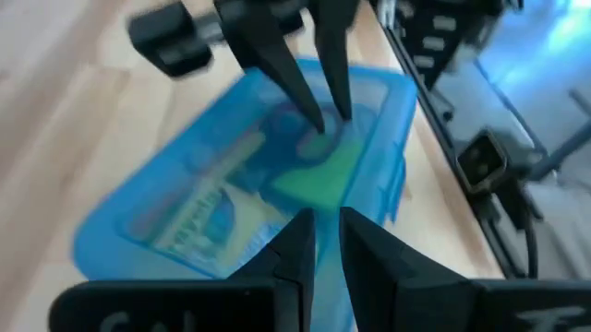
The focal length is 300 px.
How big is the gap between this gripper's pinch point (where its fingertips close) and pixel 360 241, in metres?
0.031

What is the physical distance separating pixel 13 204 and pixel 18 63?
0.167 meters

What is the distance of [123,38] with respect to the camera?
1.102 ft

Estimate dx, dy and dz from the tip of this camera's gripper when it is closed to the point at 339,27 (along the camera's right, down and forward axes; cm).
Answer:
(1.4, -10.3, 6.6)

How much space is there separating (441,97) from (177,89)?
6.650 feet

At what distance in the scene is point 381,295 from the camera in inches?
2.57

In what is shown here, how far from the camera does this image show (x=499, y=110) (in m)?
2.081

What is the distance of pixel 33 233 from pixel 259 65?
0.178 meters

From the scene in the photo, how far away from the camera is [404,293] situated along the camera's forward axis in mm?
54

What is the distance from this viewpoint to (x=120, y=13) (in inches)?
14.38

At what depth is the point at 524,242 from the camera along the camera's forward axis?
0.777 feet

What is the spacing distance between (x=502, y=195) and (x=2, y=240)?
1.179ft

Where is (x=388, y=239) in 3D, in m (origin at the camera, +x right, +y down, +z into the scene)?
(0.023, 0.018, 0.078)

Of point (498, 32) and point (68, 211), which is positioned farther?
point (498, 32)

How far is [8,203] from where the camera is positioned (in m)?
0.197

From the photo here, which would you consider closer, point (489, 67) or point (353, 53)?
point (353, 53)

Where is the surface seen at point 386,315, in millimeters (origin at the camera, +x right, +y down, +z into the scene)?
(19, 31, 63)

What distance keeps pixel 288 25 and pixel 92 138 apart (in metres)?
0.181

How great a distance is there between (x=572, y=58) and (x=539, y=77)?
786mm

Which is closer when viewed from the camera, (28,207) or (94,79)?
(28,207)

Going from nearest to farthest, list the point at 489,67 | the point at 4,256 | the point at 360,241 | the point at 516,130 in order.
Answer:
the point at 360,241 → the point at 4,256 → the point at 516,130 → the point at 489,67

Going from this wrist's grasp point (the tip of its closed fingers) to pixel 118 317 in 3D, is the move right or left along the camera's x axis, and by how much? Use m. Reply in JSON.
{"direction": "left", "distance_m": 0.033}

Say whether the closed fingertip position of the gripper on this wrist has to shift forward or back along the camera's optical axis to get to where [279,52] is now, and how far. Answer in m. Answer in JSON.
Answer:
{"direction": "forward", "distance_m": 0.065}

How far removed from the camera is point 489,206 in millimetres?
262

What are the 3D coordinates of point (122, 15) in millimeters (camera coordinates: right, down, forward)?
(-217, -190, 365)

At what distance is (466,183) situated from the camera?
0.887 ft

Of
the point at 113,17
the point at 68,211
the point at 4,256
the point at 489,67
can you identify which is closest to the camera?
the point at 4,256
